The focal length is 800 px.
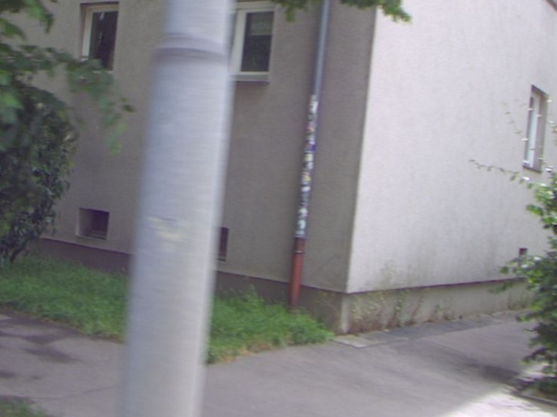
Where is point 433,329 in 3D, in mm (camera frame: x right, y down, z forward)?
(1893, 1443, 10225)

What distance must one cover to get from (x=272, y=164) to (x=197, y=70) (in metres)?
6.84

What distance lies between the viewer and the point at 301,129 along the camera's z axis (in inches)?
345

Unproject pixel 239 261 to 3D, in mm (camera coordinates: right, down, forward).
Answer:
(-457, 588, 9085)

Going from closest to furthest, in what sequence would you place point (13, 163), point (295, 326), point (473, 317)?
1. point (13, 163)
2. point (295, 326)
3. point (473, 317)

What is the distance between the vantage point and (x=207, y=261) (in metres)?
2.13

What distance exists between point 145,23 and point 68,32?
1.41m

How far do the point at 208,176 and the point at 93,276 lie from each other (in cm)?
701

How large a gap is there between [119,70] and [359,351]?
4.76m

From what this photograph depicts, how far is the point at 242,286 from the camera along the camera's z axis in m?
9.14

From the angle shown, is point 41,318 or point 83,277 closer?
point 41,318

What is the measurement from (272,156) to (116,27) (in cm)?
495

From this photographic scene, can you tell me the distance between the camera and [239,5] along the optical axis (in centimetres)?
210

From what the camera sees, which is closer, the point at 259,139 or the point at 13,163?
the point at 13,163

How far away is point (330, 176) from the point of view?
28.1ft

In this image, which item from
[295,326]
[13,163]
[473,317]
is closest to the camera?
[13,163]

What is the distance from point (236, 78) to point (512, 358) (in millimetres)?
7696

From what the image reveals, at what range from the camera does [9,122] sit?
3079mm

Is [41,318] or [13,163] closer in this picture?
[13,163]

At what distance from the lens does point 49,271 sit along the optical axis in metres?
9.06

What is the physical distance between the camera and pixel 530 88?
529 inches

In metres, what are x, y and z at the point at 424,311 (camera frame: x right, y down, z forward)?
(1.83, 1.27, 10.48)

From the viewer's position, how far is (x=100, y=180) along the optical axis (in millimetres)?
10285
